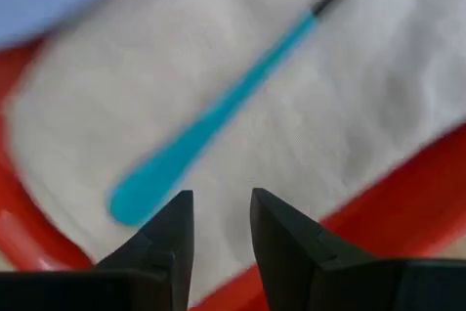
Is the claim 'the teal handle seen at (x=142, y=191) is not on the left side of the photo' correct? no
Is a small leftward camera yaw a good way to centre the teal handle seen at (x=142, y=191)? yes
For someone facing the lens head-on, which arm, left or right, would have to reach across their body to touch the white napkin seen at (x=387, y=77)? right
